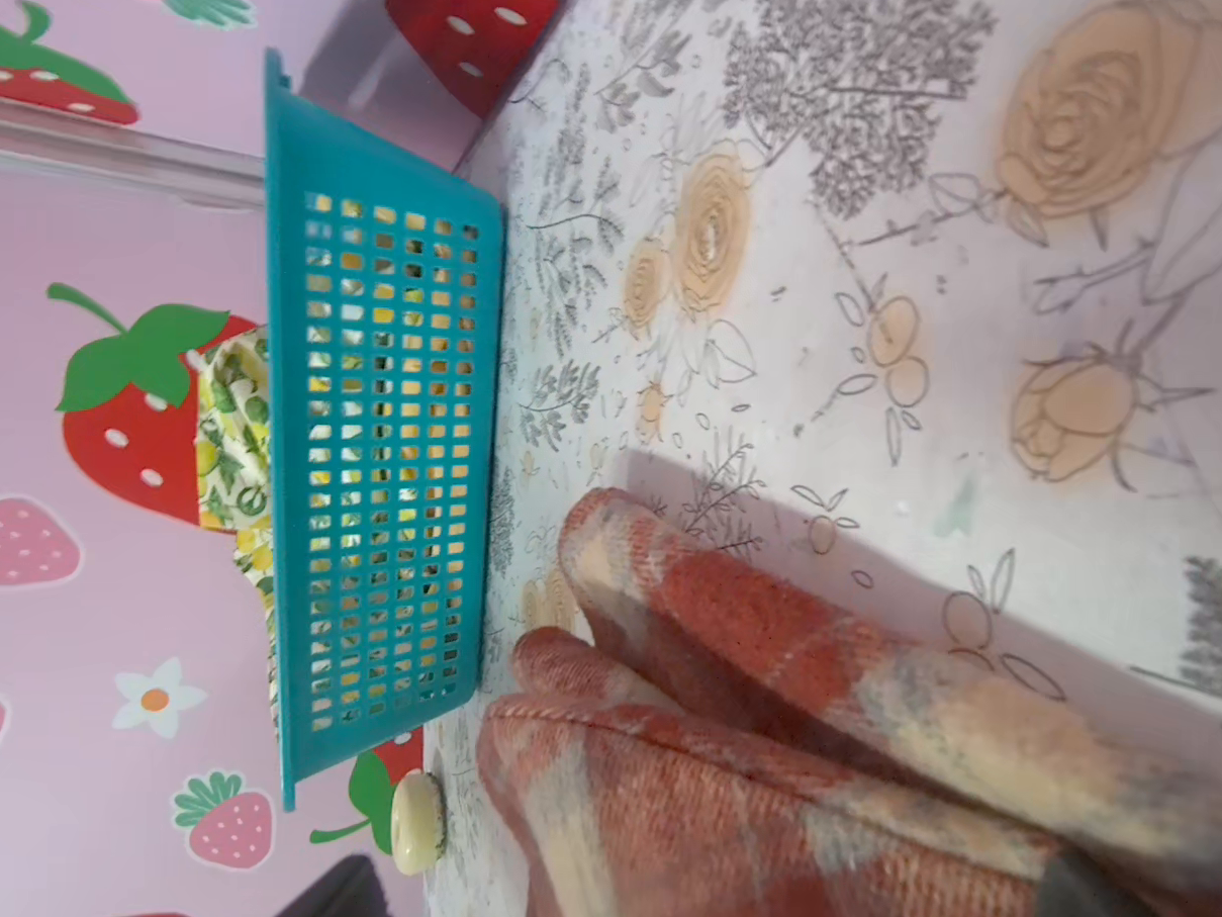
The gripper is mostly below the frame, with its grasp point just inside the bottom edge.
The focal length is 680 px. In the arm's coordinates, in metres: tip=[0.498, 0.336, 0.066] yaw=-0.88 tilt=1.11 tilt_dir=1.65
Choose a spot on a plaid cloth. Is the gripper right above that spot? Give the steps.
Plaid cloth: at (789, 805)
Where the gripper would land: (858, 851)
Gap right in the image ≈ -0.014 m
Gap up in the image ≈ 0.003 m
Image right, in the arm's axes = (cos(yaw), sin(yaw)) = (cos(-0.88), sin(-0.88)) = (0.637, -0.771)
Image up, in the arm's axes = (-sin(yaw), cos(yaw)) = (0.771, 0.637)
Move = gap right × image right + gap up × image up = -0.014 × (0.637, -0.771) + 0.003 × (0.771, 0.637) = (-0.007, 0.013) m
New position = tip + move = (0.498, 0.336) + (-0.007, 0.013) = (0.491, 0.349) m
Distance to move = √((-0.007)² + 0.013²) = 0.015 m
Lined up (within 0.02 m)? 0.015 < 0.02, so yes
